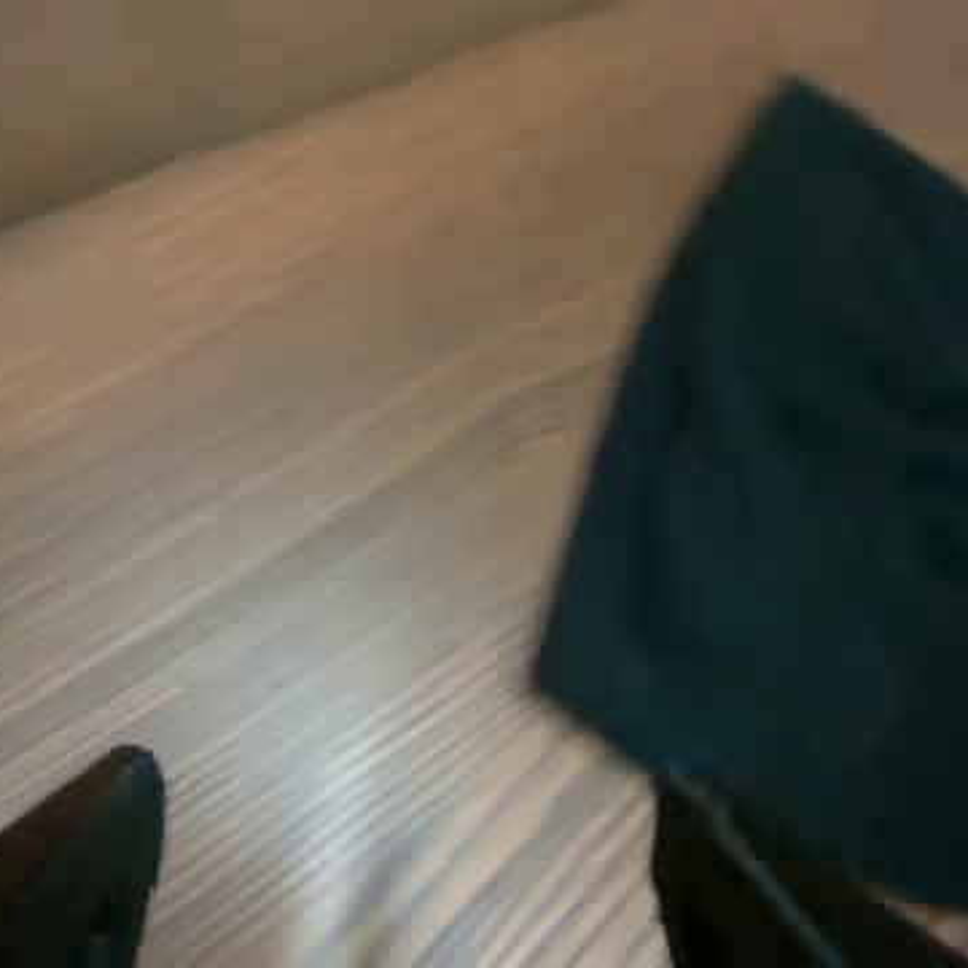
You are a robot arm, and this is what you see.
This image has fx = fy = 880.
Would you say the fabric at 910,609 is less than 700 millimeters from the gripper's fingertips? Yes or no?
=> yes
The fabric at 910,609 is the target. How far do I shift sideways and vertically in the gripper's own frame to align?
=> 179 millimeters to the right, 106 millimeters down
